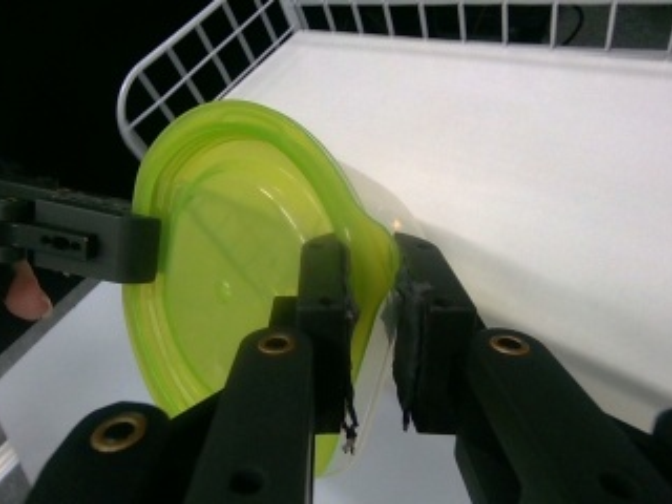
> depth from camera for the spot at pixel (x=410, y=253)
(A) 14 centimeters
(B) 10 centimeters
(B) 10 centimeters
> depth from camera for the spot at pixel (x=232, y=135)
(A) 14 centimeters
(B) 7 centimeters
(A) 14 centimeters
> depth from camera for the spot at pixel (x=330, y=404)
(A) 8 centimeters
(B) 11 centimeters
(A) 8 centimeters
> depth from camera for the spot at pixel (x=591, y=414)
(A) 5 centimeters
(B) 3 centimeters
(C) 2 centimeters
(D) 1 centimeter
(A) 5 centimeters
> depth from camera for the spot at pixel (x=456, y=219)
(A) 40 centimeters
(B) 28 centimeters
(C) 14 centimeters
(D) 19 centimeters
(D) 19 centimeters
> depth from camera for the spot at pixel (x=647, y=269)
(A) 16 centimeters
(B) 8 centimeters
(A) 16 centimeters
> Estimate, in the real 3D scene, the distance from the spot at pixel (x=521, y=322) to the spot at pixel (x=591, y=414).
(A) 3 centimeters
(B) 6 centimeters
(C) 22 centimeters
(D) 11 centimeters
(D) 11 centimeters
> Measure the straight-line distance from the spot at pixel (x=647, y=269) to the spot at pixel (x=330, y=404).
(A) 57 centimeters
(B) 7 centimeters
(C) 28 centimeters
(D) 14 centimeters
(D) 14 centimeters
